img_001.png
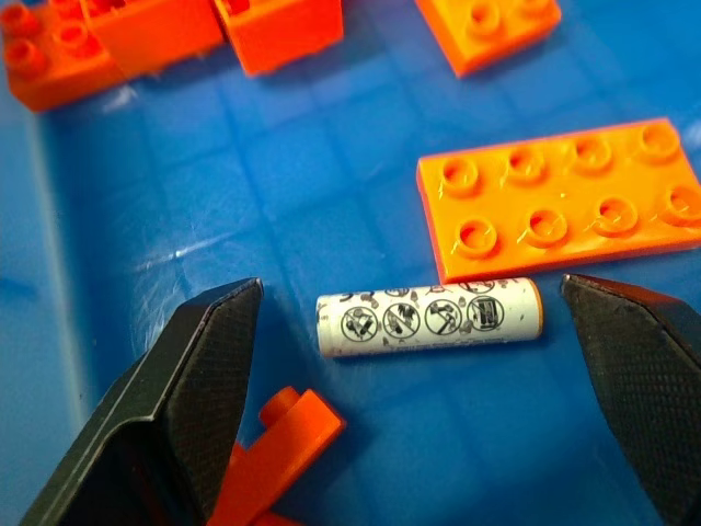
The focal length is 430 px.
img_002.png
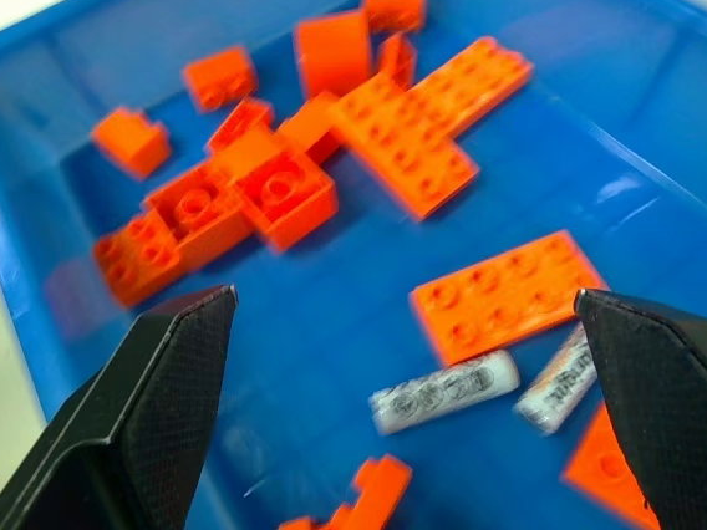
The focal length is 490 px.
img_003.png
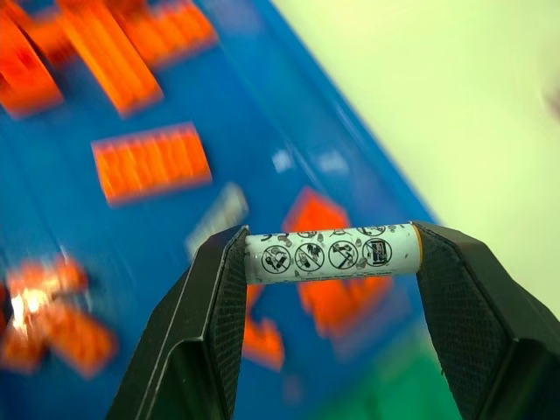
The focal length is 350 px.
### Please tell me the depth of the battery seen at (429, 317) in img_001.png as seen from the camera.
Maybe 9.3 cm.

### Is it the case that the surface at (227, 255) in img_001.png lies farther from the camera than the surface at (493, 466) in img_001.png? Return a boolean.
True

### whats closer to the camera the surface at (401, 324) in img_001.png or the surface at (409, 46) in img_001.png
The surface at (401, 324) in img_001.png is closer to the camera.

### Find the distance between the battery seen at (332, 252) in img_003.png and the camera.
Close to 9.1 cm.

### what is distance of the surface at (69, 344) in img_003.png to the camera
Its depth is about 16.3 cm.

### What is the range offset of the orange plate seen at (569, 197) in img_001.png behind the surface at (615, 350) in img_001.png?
2.0 cm more distance.

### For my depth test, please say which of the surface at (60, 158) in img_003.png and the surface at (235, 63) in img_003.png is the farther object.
I think the surface at (235, 63) in img_003.png.

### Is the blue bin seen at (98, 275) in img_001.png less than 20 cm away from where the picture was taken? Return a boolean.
True

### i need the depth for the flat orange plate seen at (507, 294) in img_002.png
Close to 17.2 cm.

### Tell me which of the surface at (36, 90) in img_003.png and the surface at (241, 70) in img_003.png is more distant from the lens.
It would be the surface at (241, 70) in img_003.png.

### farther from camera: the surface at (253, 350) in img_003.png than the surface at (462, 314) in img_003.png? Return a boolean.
True

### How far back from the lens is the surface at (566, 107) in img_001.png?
Maybe 12.1 cm.

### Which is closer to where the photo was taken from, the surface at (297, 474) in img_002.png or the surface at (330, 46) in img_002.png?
The surface at (297, 474) in img_002.png sits closer.

